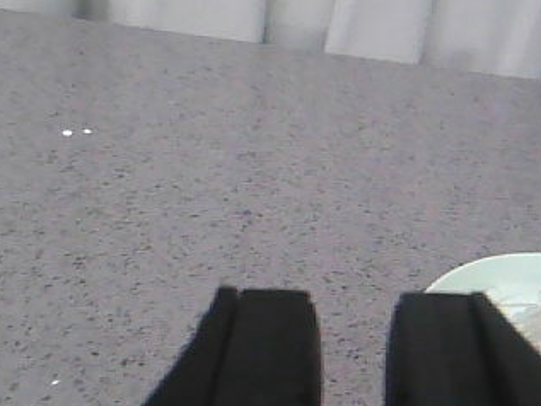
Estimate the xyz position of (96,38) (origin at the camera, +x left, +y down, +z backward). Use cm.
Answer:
(13.5, -12.9, -66.9)

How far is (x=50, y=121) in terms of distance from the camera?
1.810 feet

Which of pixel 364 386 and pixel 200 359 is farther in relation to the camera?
pixel 364 386

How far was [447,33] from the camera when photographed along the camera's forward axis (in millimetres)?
697

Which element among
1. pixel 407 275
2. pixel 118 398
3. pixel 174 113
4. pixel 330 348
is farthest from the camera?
pixel 174 113

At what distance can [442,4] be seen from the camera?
68.5cm

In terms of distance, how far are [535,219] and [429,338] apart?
42.8cm

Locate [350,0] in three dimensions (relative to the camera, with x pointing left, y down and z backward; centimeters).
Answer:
(-6.4, -16.4, -66.7)

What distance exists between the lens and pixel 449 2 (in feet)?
2.243

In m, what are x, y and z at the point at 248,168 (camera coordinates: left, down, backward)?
(0.014, -0.022, -0.527)

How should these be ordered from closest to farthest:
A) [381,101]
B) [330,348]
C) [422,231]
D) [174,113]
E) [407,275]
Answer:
[330,348] < [407,275] < [422,231] < [174,113] < [381,101]

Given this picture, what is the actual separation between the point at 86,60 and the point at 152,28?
0.085 m

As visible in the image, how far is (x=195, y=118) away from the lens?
573 mm

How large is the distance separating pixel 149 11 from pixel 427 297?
614 millimetres

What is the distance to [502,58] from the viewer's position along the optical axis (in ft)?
2.275

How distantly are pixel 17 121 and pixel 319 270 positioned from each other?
0.747ft

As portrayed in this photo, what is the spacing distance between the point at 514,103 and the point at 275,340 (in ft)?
1.926

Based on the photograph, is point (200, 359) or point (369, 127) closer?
point (200, 359)

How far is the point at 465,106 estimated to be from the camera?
2.085ft

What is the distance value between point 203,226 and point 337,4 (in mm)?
280

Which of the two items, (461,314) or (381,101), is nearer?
(461,314)

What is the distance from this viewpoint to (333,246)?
0.465 meters

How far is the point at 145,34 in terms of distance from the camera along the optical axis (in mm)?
685
